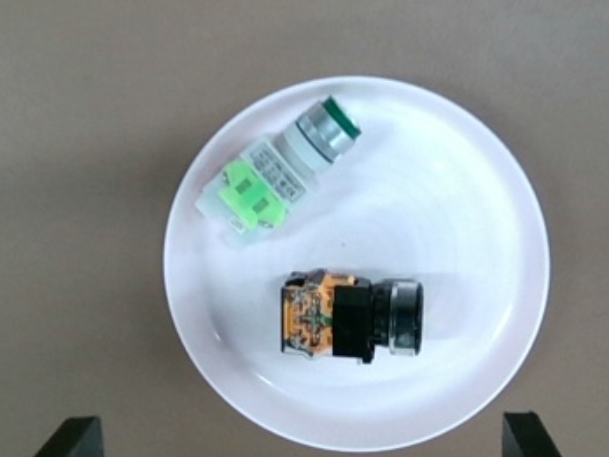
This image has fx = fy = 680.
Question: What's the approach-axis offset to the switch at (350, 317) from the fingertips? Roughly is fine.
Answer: roughly 6 in

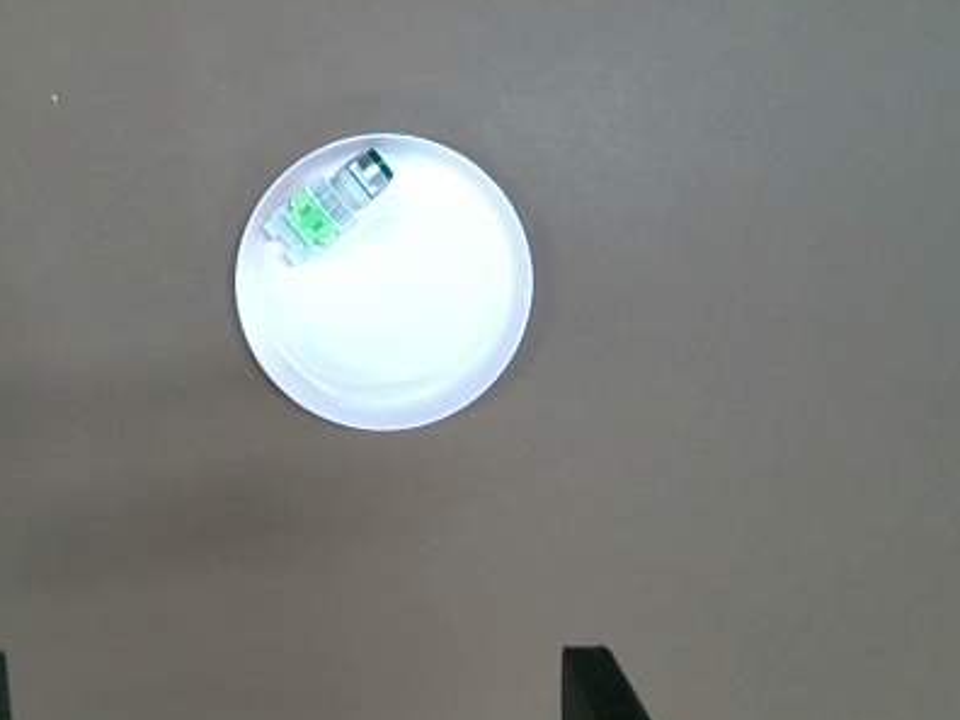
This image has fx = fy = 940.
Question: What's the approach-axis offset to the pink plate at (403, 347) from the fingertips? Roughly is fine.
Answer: roughly 17 in

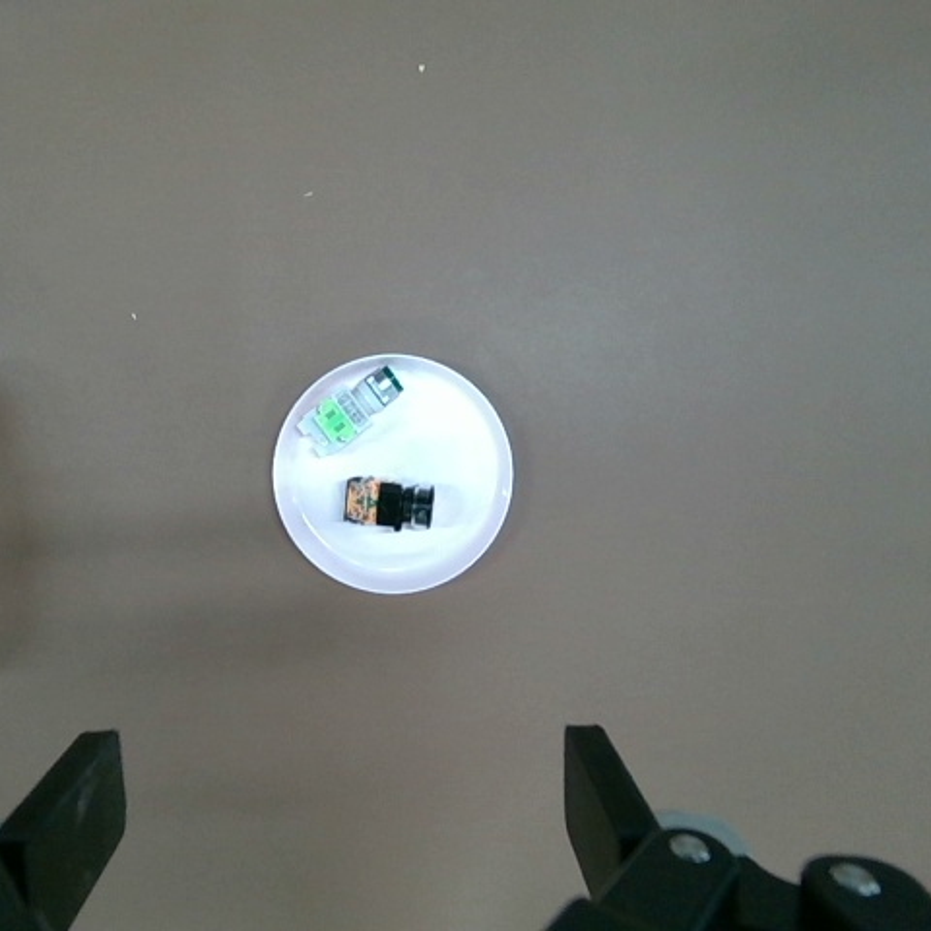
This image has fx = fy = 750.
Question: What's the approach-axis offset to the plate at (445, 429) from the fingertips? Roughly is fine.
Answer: roughly 17 in

